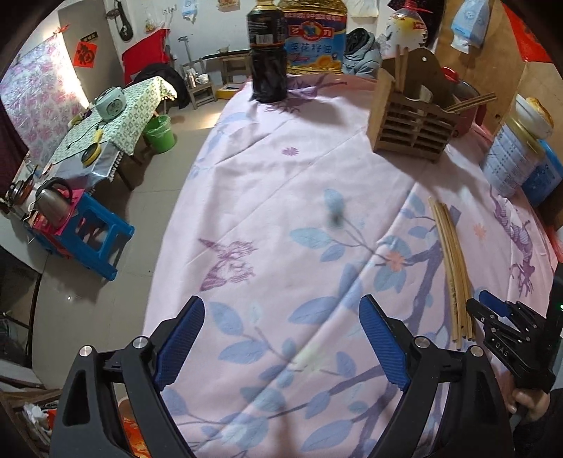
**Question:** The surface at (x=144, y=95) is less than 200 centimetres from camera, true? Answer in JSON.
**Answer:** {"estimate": true}

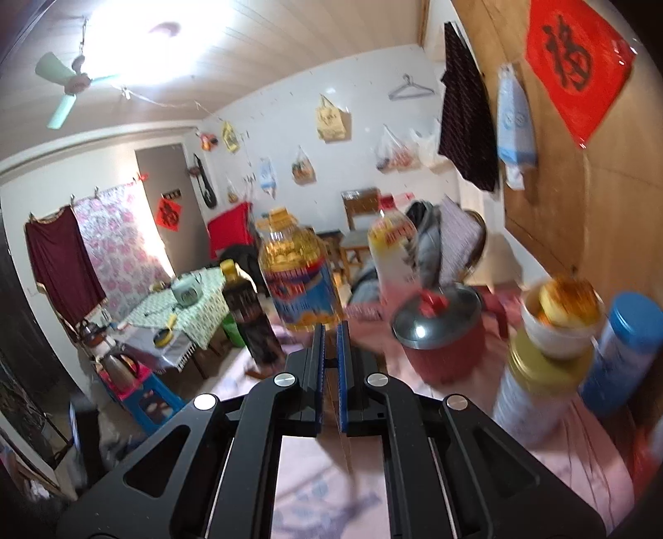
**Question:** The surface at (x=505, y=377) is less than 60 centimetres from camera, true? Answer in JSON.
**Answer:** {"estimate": true}

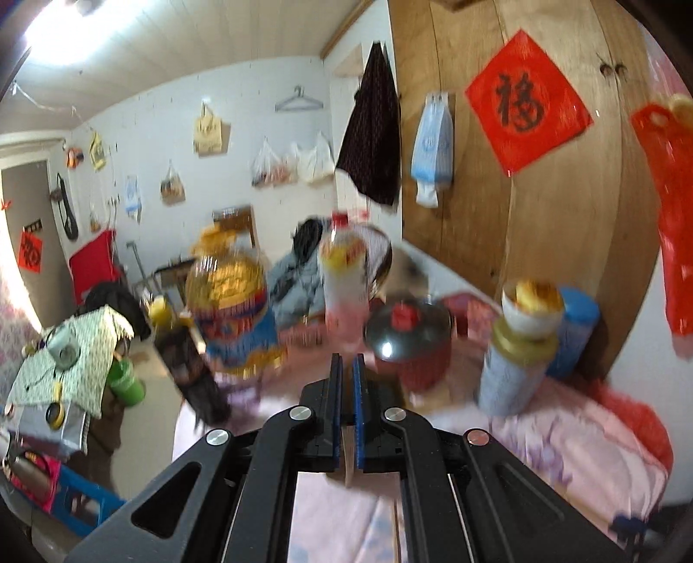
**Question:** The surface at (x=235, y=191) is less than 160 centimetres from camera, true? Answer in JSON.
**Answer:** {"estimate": false}

